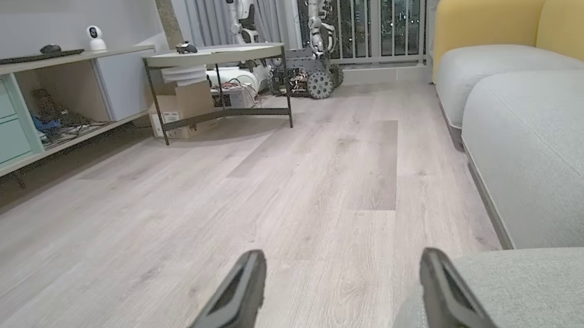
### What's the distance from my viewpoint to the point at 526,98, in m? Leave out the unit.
0.988

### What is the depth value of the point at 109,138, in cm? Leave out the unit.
260.4

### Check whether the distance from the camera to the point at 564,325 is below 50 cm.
yes

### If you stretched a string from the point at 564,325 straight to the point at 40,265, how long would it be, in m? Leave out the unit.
1.340

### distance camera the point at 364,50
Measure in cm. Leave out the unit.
377.6

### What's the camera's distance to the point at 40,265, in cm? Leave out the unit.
120.2

